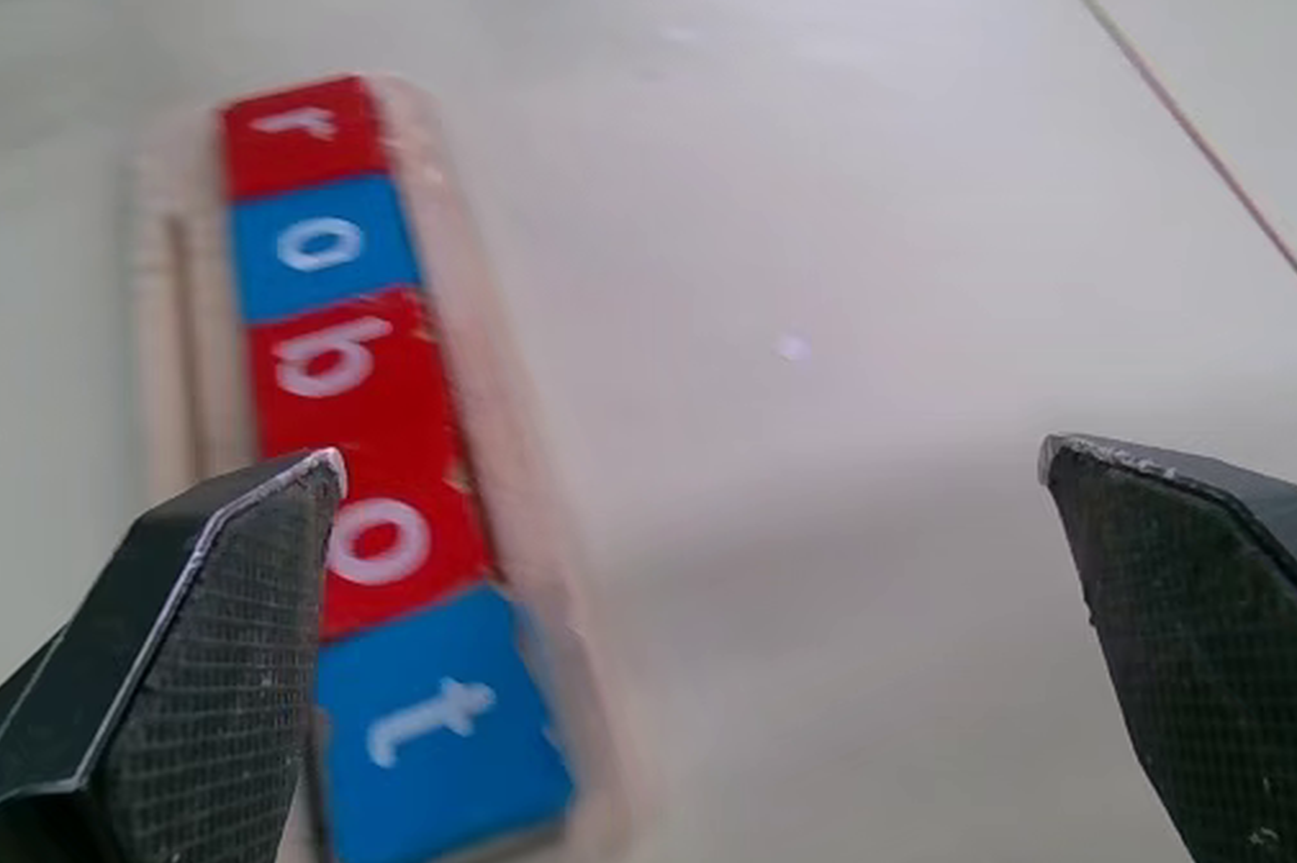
In a per-half count of items, which half's total, left or right, does the blue block at 443,756 not add to?
right
With a depth crop keeping only points closer than some threshold, which of the red tile at 312,134 or the blue block at 443,756 could be kept while the other is removed?
the blue block
Which half of the picture (left or right) would you mask so that the blue block at 443,756 disappears?
left
